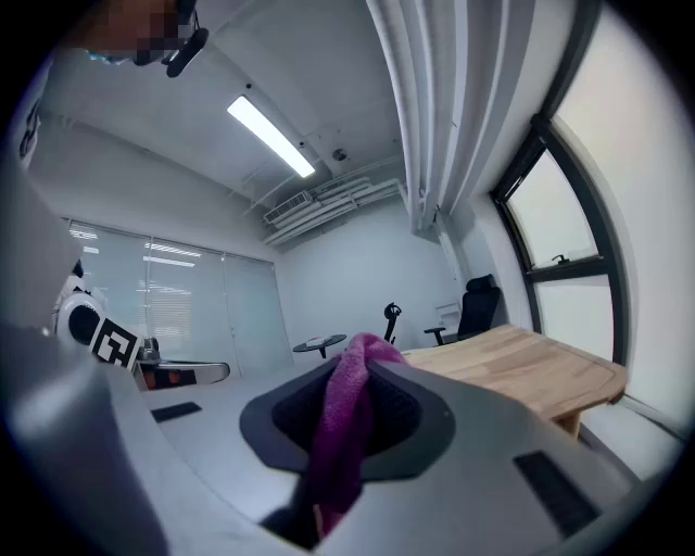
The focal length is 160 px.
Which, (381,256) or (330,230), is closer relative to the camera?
(381,256)

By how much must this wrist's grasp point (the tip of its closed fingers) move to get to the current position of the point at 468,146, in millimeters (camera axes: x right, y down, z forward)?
(907, -1082, 789)

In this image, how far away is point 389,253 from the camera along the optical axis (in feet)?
8.415

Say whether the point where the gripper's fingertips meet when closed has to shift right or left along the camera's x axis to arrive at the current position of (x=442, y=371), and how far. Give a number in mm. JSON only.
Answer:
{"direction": "right", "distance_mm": 371}

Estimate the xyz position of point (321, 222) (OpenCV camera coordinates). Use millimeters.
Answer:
(-528, -1009, 2785)

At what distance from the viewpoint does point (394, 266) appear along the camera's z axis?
2514 millimetres

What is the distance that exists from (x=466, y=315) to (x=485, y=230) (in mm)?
870

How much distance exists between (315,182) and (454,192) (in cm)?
220.8

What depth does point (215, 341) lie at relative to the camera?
1731 mm

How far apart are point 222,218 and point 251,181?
2.516 ft

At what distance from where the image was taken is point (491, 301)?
4.021 ft

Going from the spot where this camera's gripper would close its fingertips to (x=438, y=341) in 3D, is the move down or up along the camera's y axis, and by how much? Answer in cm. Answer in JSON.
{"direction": "down", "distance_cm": 60.4}

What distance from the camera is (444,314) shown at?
7.085 ft

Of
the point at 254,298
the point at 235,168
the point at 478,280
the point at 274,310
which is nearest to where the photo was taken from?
the point at 478,280

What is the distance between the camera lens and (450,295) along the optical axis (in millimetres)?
2186

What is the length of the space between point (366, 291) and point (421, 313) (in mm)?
917

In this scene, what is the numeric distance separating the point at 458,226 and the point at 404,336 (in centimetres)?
171.5

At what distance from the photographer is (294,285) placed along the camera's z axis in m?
3.086

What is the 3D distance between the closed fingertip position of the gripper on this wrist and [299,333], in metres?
3.148

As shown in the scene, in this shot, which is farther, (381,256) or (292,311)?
(292,311)

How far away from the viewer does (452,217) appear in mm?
1901

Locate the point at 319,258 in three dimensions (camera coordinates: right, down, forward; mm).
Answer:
(-592, -372, 2982)

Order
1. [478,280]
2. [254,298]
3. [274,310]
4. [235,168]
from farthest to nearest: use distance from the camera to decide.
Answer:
[274,310], [254,298], [235,168], [478,280]

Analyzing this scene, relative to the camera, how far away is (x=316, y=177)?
249.9 centimetres

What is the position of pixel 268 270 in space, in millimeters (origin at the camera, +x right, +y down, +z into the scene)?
(-1600, -158, 2961)

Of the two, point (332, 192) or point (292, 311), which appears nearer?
point (332, 192)

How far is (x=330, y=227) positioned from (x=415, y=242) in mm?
1550
